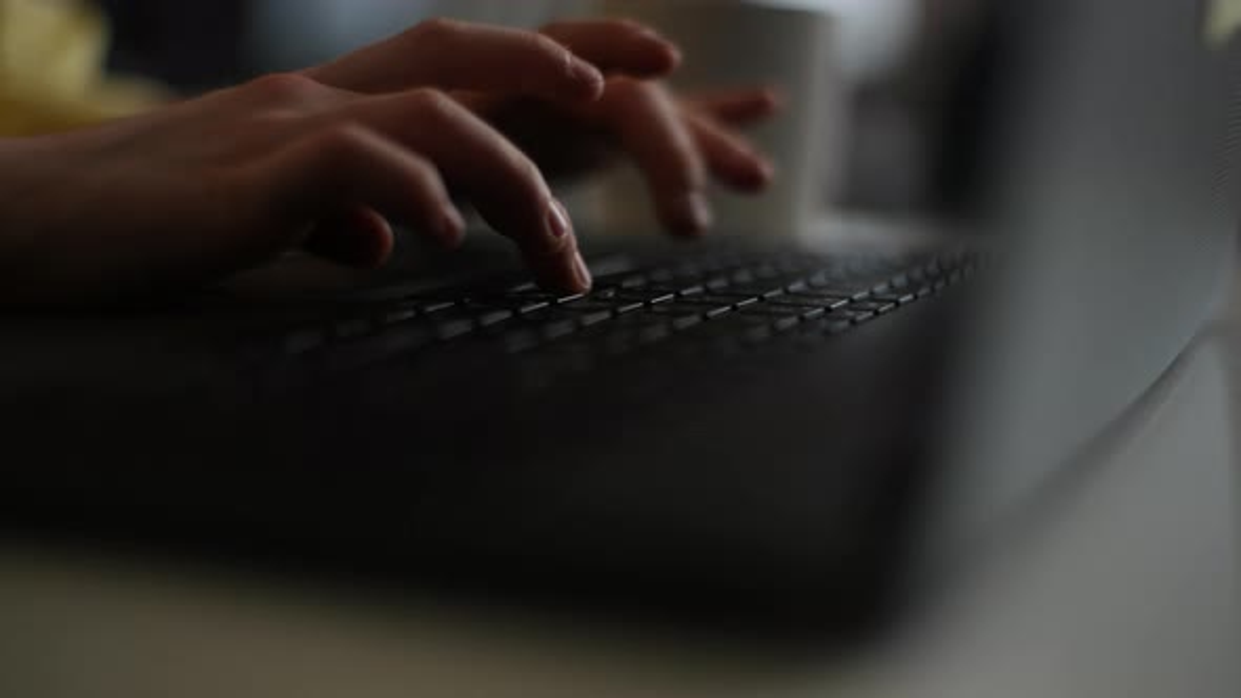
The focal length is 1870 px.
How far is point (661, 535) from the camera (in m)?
0.318
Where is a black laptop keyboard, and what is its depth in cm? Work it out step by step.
Location: (632, 308)
Endpoints: (278, 352), (972, 270)
Size in pixels = √((972 - 278)² + (352 - 270)²) = 699 px
Physical size ≈ 18.0 cm
Depth = focal length × physical size / size in pixels = 1870 × 18.0 / 699 = 48.2 cm
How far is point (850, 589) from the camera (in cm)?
30.6
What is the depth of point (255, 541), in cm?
32.0
